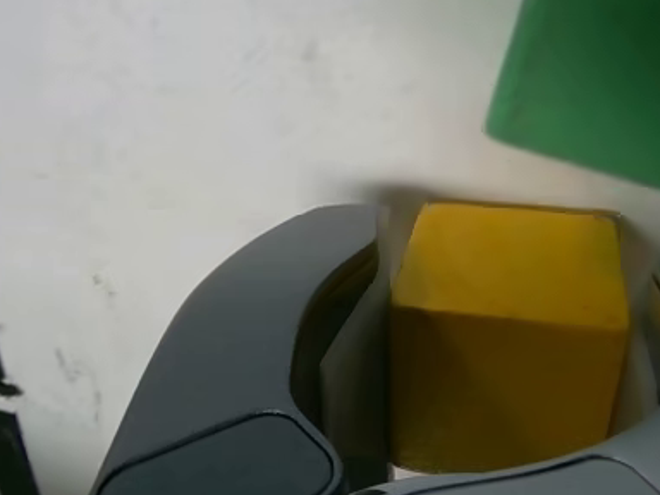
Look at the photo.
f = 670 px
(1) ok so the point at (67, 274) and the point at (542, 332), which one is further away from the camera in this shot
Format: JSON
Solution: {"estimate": "point at (67, 274)"}
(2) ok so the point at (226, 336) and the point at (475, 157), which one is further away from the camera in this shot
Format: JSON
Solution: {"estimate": "point at (475, 157)"}
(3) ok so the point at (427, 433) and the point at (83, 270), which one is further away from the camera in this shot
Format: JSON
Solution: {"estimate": "point at (83, 270)"}
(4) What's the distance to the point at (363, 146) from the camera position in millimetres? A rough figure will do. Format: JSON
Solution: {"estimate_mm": 147}
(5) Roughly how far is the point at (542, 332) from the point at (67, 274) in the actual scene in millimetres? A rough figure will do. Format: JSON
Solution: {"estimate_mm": 138}
